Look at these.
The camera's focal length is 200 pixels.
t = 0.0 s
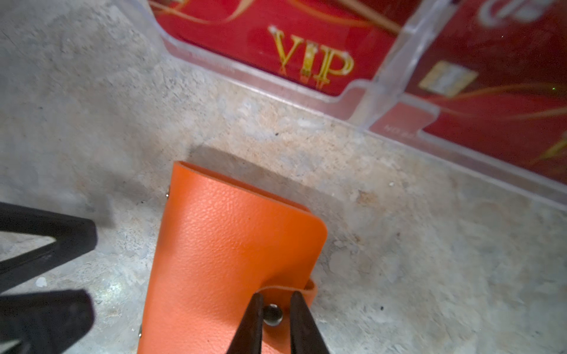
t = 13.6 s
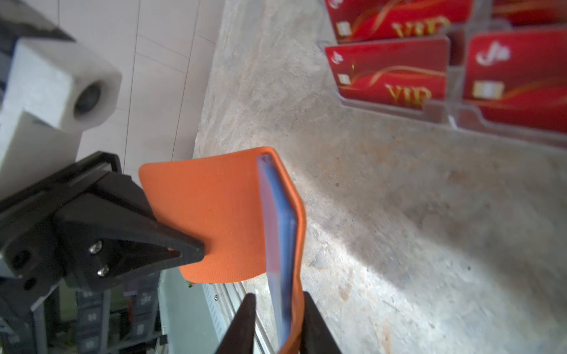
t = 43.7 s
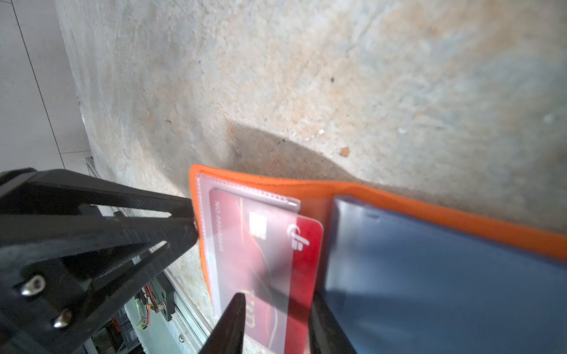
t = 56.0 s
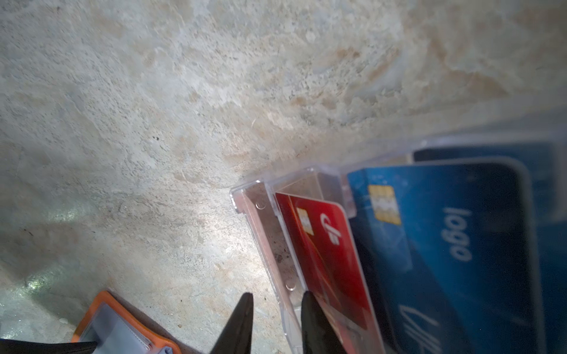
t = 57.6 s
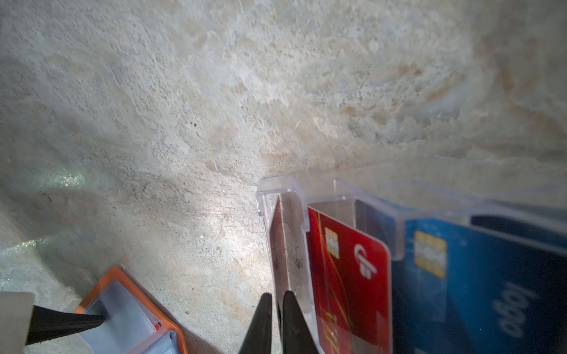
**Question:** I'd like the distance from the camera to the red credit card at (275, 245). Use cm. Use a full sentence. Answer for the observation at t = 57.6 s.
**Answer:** From where the picture was taken, the red credit card at (275, 245) is about 14.1 cm away.

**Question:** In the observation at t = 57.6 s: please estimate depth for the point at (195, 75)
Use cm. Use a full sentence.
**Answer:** The distance between the lens and the point at (195, 75) is 12.3 cm.

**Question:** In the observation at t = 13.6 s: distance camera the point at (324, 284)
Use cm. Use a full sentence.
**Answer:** The z-distance from the camera to the point at (324, 284) is 20.1 cm.

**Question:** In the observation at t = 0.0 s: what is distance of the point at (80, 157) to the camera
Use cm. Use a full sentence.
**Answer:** The estimated depth of the point at (80, 157) from the camera is 11.1 cm.

